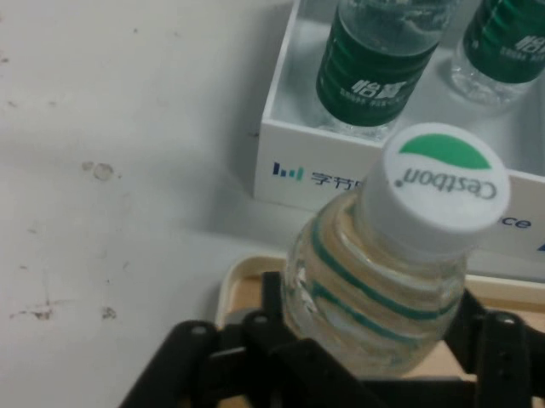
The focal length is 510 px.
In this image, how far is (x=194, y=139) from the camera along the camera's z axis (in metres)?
0.351

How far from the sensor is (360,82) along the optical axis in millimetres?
293

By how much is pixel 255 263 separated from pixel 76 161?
0.137 metres

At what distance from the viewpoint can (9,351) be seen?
27.3 centimetres

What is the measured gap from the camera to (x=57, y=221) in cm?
31.2

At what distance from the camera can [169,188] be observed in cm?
33.0

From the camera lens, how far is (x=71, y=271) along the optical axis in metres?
0.297

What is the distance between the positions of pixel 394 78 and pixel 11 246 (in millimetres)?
239

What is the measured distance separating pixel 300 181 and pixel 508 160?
0.159 meters

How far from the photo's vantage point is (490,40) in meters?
0.337

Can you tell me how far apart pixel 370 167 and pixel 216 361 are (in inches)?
7.07

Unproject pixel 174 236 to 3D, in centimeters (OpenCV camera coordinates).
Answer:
(-6.0, 2.0, 31.4)

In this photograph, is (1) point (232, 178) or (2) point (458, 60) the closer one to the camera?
(1) point (232, 178)

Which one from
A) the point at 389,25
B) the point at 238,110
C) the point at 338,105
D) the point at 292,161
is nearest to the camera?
the point at 389,25

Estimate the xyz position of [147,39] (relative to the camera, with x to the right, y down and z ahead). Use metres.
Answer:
(-0.095, -0.124, 0.392)

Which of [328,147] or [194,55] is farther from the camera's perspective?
[194,55]

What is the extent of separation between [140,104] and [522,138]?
0.272 m

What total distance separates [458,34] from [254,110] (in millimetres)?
183

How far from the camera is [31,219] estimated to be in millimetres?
311

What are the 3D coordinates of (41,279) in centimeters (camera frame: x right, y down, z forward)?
(-13.1, 4.3, 29.3)

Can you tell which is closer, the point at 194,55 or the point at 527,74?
the point at 527,74

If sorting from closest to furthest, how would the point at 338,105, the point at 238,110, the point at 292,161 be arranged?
the point at 292,161 < the point at 338,105 < the point at 238,110

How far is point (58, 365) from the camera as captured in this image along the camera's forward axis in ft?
0.890
